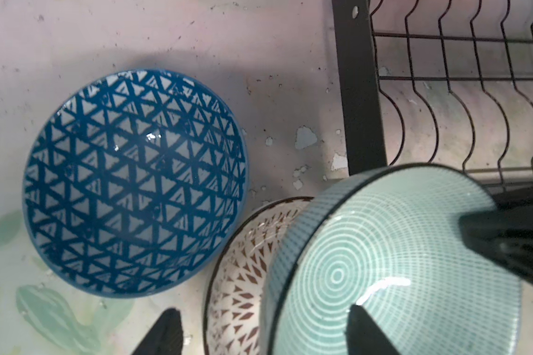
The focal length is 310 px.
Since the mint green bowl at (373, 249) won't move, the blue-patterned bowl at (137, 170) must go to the right in the image to meet it.
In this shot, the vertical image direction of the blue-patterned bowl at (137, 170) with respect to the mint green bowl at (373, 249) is up.
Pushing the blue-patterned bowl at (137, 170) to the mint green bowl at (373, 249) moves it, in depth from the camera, closer
